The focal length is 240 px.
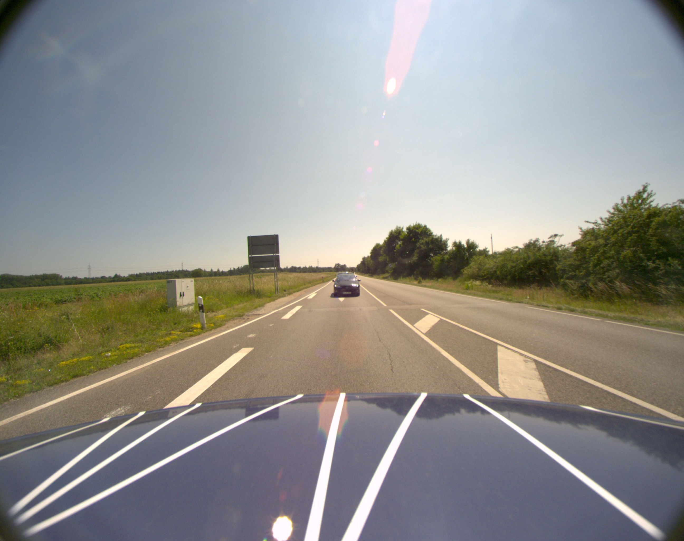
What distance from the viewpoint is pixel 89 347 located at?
5.82 meters

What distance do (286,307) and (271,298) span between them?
4.24 meters

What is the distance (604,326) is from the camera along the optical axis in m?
6.55

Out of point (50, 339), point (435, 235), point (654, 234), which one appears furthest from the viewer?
point (435, 235)

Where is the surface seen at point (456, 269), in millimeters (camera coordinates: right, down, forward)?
(12875, -368, 27210)

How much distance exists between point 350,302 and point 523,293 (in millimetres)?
10165

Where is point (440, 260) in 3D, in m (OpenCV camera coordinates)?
(12.09, -1.55, 29.94)

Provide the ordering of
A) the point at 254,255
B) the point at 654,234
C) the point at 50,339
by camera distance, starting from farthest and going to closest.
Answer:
1. the point at 254,255
2. the point at 654,234
3. the point at 50,339

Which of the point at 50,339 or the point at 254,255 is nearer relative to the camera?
the point at 50,339

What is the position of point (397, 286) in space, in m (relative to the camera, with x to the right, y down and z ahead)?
(5.38, 1.34, 23.80)

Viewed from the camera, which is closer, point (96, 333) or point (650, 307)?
point (96, 333)

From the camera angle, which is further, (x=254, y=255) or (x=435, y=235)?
(x=435, y=235)

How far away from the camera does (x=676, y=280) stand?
925cm

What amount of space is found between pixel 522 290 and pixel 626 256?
20.4 ft

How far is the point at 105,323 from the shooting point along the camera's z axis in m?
8.20

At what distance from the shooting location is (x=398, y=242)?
50.8 metres

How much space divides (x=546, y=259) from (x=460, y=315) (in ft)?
36.2

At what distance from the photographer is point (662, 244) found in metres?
10.3

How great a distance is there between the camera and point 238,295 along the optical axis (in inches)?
580

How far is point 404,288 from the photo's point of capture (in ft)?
70.8

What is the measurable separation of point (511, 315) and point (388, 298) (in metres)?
6.60

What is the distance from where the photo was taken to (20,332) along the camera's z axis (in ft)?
20.9

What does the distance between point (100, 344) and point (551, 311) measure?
14.3 metres
